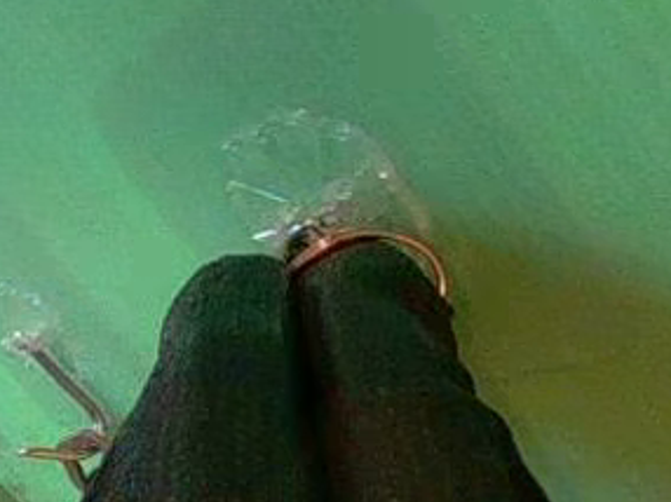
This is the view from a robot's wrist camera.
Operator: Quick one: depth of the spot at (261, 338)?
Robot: The depth is 8.2 centimetres.
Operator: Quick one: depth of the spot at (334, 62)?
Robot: The depth is 9.1 centimetres.
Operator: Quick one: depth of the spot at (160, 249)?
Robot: The depth is 12.9 centimetres.
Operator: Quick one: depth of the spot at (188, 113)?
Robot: The depth is 10.7 centimetres.
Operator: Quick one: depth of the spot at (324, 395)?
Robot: The depth is 7.8 centimetres.
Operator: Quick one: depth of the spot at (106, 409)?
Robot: The depth is 17.7 centimetres.
